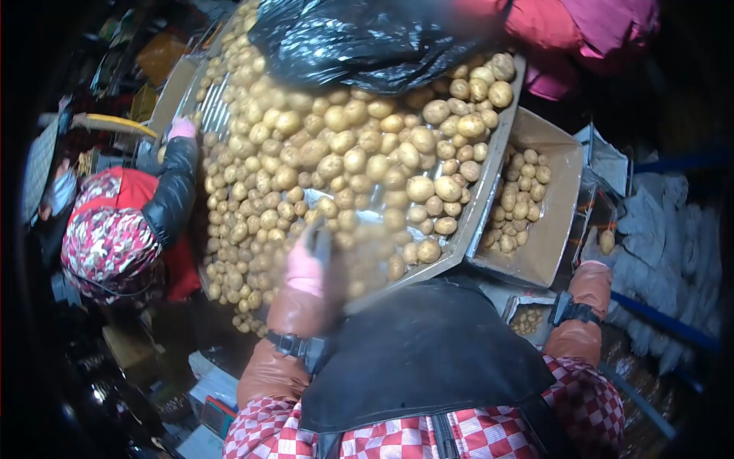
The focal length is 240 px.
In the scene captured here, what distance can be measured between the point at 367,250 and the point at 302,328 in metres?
0.241

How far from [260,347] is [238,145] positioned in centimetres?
46.3

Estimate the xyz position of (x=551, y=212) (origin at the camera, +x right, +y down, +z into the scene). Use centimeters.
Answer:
(52.5, -5.1, 58.2)

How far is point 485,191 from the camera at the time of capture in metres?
0.475

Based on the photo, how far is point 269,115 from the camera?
0.461m

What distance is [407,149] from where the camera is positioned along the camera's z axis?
45.6cm

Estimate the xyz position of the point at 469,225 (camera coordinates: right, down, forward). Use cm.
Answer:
(19.4, -0.9, 48.8)

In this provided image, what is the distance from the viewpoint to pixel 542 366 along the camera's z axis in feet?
0.561

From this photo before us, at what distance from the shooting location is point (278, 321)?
0.355 meters

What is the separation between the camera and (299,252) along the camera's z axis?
39.7 centimetres

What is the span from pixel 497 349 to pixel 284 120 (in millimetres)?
549

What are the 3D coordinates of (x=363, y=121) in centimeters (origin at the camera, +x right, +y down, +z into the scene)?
(-3.7, -22.8, 45.8)

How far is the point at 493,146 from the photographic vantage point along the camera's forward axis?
46.5 cm

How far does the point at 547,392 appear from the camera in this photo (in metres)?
0.135

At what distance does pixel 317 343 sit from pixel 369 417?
8.97 inches

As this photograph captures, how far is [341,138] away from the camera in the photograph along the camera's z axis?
46.1 cm
